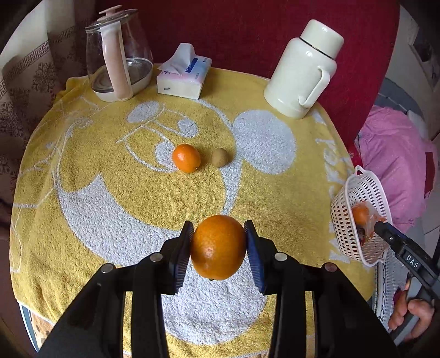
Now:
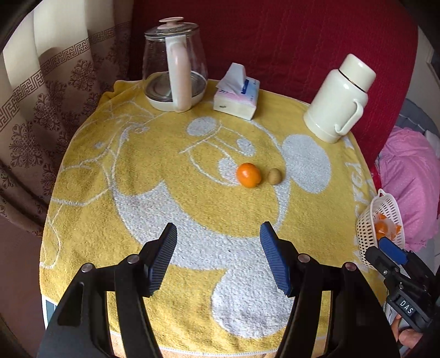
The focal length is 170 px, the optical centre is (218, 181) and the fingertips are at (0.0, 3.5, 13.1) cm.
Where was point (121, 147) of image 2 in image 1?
[65, 144]
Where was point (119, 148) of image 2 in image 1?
[64, 145]
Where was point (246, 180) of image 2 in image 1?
[182, 163]
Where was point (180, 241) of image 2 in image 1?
[115, 236]
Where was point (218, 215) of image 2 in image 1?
[153, 206]
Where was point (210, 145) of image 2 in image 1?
[148, 130]
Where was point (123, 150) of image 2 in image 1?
[67, 147]
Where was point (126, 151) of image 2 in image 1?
[69, 147]
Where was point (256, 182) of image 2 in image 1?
[194, 165]
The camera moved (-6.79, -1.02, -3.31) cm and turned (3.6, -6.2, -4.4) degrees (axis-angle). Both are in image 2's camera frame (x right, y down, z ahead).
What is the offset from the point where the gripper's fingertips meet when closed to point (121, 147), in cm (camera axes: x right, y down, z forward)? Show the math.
In image 1: (65, 144)
Lens distortion: too large to triangulate
Estimated depth ≈ 27.7 cm
Right of the camera ≈ -18.3 cm
Down from the camera ≈ -6.5 cm
From the fingertips = (right, down, depth) − fingertips = (-18.3, -6.5, 27.7) − (0.0, 3.5, 13.1) = (-18.3, -10.0, 14.6) cm
Is that point where the fingertips would close? no
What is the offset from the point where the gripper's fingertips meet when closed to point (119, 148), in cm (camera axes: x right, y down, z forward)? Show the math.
In image 1: (64, 145)
Lens distortion: too large to triangulate
Estimated depth ≈ 27.6 cm
Right of the camera ≈ -18.5 cm
Down from the camera ≈ -6.3 cm
From the fingertips = (right, down, depth) − fingertips = (-18.5, -6.3, 27.6) − (0.0, 3.5, 13.1) = (-18.5, -9.8, 14.5) cm
Is that point where the fingertips would close? no
